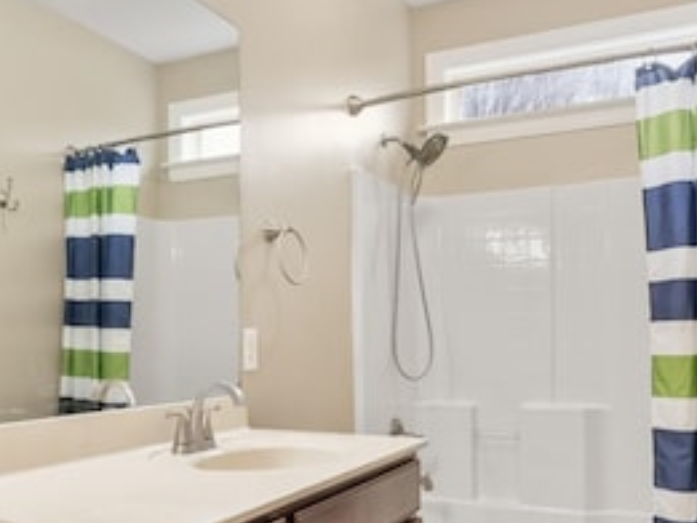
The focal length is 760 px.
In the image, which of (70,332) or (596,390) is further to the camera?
(596,390)

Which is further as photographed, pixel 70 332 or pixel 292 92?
pixel 292 92

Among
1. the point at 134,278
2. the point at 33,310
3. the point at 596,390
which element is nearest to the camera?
the point at 33,310

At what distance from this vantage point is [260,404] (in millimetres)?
2194

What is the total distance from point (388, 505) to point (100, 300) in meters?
0.81

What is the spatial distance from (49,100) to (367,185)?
59.7 inches

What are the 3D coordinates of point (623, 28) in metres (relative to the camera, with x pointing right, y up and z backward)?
(1.03, 0.87, -3.21)

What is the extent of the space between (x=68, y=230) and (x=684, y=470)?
1924mm

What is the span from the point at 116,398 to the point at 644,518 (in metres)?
2.12

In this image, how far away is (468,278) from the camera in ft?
10.8

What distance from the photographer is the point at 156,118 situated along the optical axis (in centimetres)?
188

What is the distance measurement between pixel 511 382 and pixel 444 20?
157 centimetres

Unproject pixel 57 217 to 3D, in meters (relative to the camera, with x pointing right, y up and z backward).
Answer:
(-0.61, 0.09, -1.54)

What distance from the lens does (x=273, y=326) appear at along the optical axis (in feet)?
7.45

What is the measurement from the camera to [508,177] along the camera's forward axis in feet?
10.8

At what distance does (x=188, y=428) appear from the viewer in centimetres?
173

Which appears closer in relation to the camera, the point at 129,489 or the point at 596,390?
the point at 129,489

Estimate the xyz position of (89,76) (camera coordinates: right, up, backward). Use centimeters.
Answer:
(-58, 41, -169)

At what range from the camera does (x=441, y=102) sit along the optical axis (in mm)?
3474

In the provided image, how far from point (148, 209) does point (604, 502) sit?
2118 mm

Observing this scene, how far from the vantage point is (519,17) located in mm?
3359

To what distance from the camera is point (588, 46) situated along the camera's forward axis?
129 inches

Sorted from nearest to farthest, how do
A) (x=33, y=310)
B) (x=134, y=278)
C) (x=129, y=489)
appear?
(x=129, y=489) < (x=33, y=310) < (x=134, y=278)
